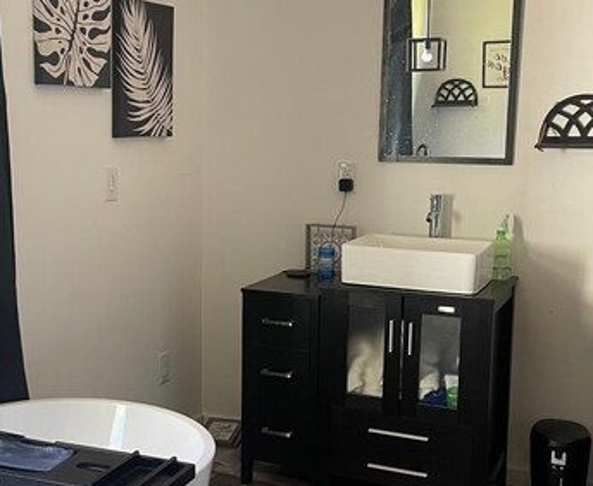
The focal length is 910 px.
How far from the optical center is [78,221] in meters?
3.12

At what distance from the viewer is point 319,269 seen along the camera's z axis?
11.4 feet

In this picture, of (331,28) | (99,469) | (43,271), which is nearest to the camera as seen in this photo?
(99,469)

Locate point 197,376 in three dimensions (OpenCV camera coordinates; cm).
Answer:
(-44, 59, 401)

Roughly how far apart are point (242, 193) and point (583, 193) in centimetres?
137

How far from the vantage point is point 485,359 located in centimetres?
305

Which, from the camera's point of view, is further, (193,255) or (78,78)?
(193,255)

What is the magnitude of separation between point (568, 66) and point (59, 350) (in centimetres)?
205

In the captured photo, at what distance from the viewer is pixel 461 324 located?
3.08 m

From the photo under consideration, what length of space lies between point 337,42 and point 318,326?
3.82ft

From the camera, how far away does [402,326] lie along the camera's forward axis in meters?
3.14

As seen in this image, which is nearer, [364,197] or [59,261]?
[59,261]

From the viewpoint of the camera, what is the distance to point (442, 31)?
11.4ft

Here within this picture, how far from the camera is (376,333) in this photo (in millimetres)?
3230

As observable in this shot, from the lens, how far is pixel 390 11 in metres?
3.54

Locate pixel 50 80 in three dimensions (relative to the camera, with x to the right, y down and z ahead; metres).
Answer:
(-0.79, -0.52, 2.89)

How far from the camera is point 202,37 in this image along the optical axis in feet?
12.6

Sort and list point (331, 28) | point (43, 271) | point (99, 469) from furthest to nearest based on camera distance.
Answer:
point (331, 28)
point (43, 271)
point (99, 469)

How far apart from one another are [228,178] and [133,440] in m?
1.66

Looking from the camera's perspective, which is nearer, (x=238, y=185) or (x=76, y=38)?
(x=76, y=38)

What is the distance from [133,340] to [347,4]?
5.11 ft

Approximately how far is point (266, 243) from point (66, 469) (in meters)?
1.94

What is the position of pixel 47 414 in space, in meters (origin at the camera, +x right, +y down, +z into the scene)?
(-0.68, 0.47, 2.47)
